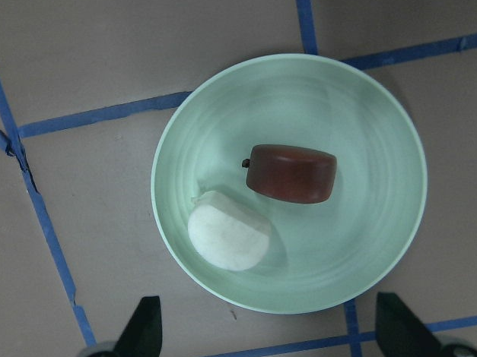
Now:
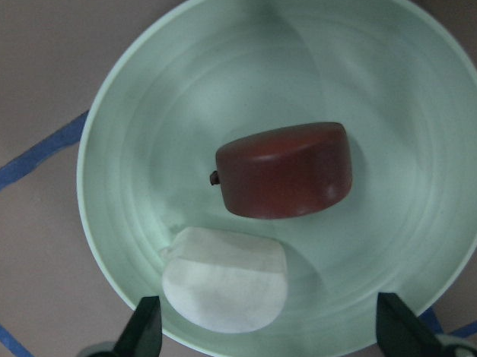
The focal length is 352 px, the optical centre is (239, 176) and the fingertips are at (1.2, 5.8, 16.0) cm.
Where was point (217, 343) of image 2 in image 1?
[205, 278]
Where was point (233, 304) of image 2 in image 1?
[230, 246]
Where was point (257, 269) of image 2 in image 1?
[254, 228]
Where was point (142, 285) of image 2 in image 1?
[169, 219]
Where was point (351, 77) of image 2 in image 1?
[351, 130]
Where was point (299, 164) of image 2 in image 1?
[303, 169]
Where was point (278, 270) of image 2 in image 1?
[267, 233]
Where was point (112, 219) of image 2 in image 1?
[168, 167]
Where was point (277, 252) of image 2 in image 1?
[267, 224]
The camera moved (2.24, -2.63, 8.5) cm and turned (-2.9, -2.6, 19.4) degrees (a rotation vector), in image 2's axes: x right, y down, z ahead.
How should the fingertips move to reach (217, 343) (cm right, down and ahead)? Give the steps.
In image 1: (205, 278)
Lens distortion: small
Corrected for the turn = (205, 278) rotated by (2.9, 2.6, -19.4) degrees = (253, 262)
Parallax in y = 262 - 343 = -81 px
Pixels from centre = 262 - 176 = 86 px
Depth = (focal length * move down - pixels from centre * move ahead) / parallax = (352 * (-2.63) - 86 * 8.5) / (-81) = (-925.76 - 731) / (-81) = -1656.76 / (-81) = 20.5 cm
Right of the camera = (x - centre x) * depth / focal length = (217 - 239) * 20.5 / 352 = -1.3 cm
Down from the camera = (y - centre y) * depth / focal length = (343 - 176) * 20.5 / 352 = 9.7 cm
From the fingertips = (right, down, depth) - fingertips = (-1.3, 9.7, 20.5) - (1.2, 5.8, 16.0) = (-2.5, 3.9, 4.5) cm
Would closing now pinch that exact spot? no
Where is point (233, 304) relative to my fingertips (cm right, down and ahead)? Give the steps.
In image 1: (230, 246)
Lens distortion: small
Corrected for the turn = (230, 246) rotated by (2.9, 2.6, -19.4) degrees = (266, 224)
Parallax in y = 224 - 304 = -80 px
Pixels from centre = 224 - 176 = 48 px
Depth = (focal length * move down - pixels from centre * move ahead) / parallax = (352 * (-2.63) - 48 * 8.5) / (-80) = (-925.76 - 408) / (-80) = -1333.76 / (-80) = 16.7 cm
Right of the camera = (x - centre x) * depth / focal length = (233 - 239) * 16.7 / 352 = -0.3 cm
Down from the camera = (y - centre y) * depth / focal length = (304 - 176) * 16.7 / 352 = 6.1 cm
From the fingertips = (right, down, depth) - fingertips = (-0.3, 6.1, 16.7) - (1.2, 5.8, 16.0) = (-1.5, 0.3, 0.7) cm
Would closing now pinch that exact spot? maybe
